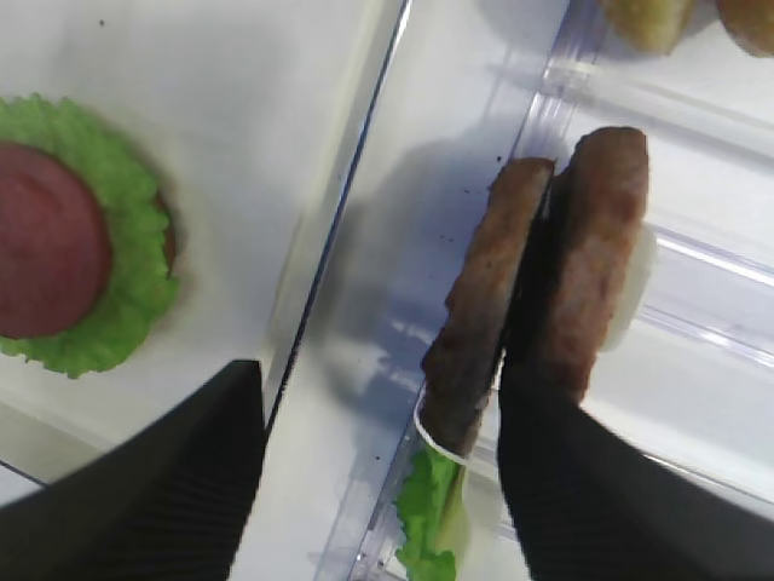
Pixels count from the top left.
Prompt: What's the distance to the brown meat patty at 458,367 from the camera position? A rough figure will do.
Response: 15 cm

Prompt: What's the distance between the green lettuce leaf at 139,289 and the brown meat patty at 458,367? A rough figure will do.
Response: 15 cm

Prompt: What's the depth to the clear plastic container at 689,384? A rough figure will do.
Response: 22 cm

